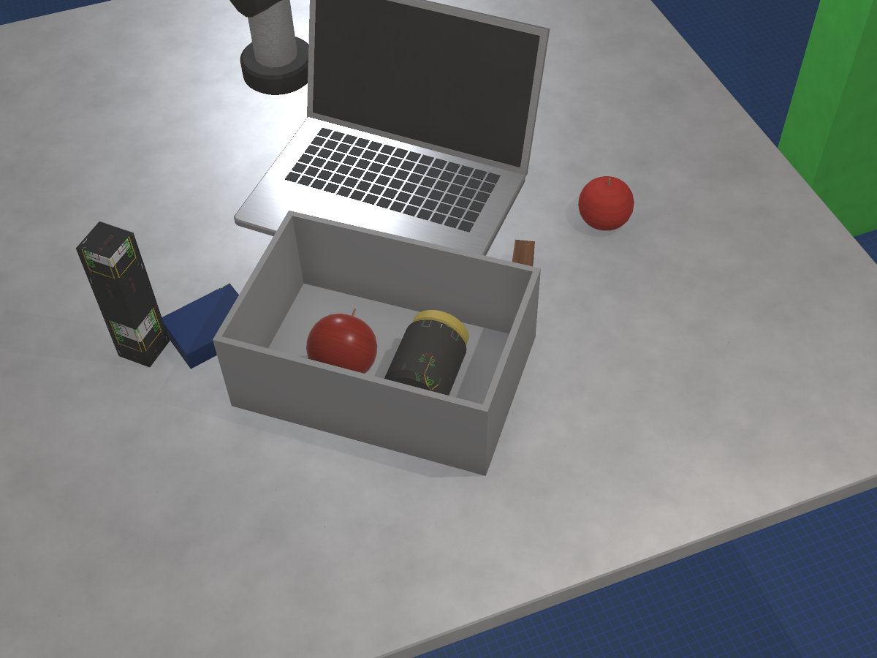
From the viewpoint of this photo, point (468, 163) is 1.5 m away.
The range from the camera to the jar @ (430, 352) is 1.2 m.
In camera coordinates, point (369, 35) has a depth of 1.4 m.
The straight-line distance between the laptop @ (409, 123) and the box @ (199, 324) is 0.4 m.
